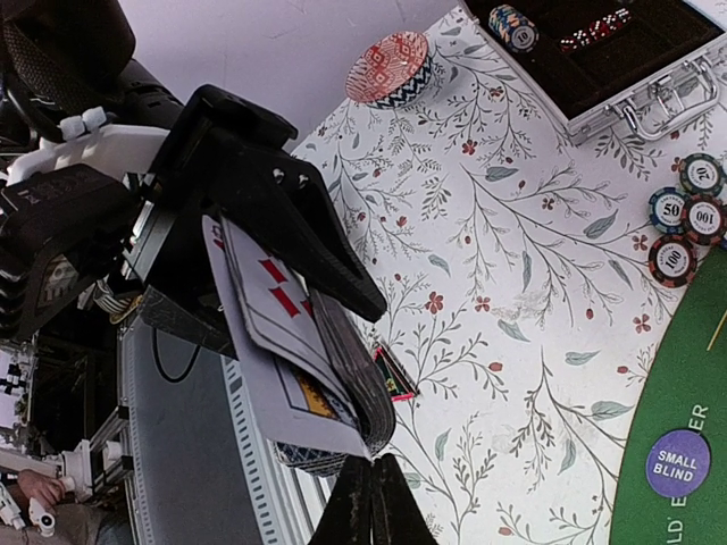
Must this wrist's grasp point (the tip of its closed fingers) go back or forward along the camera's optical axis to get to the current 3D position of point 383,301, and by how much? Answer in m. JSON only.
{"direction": "forward", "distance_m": 0.052}

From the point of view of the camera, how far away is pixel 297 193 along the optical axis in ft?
0.533

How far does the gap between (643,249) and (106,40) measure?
352mm

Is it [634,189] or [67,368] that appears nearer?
[634,189]

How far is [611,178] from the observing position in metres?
0.271

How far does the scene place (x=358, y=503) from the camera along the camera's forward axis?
69 mm

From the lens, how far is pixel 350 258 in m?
0.153

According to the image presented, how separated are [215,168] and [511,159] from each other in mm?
293

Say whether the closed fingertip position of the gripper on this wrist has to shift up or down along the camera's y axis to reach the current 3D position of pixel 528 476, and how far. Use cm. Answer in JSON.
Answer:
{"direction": "down", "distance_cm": 10.0}

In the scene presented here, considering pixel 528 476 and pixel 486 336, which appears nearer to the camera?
pixel 528 476

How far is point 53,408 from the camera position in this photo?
2465 mm

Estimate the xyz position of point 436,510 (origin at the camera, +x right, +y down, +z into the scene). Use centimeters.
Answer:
(5.8, 19.6, 27.3)

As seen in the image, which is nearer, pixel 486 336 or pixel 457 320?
pixel 486 336

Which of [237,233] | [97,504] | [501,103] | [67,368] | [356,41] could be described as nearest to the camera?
[237,233]

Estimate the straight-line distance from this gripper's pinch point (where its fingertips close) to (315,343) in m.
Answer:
0.038

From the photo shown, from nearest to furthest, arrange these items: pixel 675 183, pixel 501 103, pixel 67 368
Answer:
pixel 675 183, pixel 501 103, pixel 67 368

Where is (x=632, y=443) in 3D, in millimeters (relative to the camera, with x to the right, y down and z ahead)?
(183, 118, 204)

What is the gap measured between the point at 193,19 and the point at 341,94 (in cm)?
26.6

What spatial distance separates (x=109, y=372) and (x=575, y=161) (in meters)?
3.904

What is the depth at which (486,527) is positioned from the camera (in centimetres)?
24.4

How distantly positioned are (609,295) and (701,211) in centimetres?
9.9

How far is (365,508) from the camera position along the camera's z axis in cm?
6.8

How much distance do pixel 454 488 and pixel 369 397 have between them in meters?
0.231

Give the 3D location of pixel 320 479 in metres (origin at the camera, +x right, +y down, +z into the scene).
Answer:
(-0.045, 0.210, 0.349)

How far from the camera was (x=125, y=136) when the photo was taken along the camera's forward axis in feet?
0.350

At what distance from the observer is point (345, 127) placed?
0.508 m

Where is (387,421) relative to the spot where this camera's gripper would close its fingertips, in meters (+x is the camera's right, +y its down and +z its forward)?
(0.005, -0.009, 0.013)
